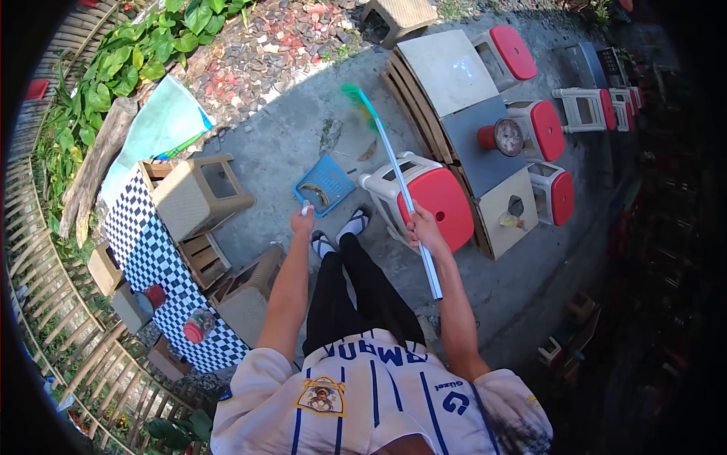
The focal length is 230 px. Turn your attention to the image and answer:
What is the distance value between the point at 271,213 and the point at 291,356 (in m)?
1.096

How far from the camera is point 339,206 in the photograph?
134.5 centimetres

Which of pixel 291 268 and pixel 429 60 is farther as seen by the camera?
pixel 429 60

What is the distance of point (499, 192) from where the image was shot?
1.050 meters

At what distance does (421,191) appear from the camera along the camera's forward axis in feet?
2.629

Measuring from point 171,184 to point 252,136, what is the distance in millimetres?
578

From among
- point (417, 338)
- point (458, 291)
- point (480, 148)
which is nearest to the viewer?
point (458, 291)

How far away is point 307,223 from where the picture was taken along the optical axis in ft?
2.208

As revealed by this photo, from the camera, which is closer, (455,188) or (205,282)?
(455,188)

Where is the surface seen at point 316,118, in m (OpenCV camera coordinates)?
(-0.254, -0.573, 1.204)

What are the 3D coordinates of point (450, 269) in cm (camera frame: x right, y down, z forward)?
(19.2, 10.5, 47.2)

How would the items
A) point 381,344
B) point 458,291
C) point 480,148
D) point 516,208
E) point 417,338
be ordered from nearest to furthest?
point 381,344
point 458,291
point 417,338
point 480,148
point 516,208

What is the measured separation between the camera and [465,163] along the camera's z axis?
97.9cm

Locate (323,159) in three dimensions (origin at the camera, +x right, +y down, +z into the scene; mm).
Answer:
(-210, -336, 1246)

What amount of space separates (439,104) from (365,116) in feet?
1.206

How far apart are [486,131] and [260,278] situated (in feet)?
3.975

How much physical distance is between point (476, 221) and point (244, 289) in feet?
3.769

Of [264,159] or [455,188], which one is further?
[264,159]

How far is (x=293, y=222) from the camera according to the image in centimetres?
68.5

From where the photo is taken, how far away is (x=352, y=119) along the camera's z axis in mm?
1142

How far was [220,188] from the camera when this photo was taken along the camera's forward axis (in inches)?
47.29

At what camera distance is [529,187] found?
3.533 ft

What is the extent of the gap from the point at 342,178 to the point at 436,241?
0.871m
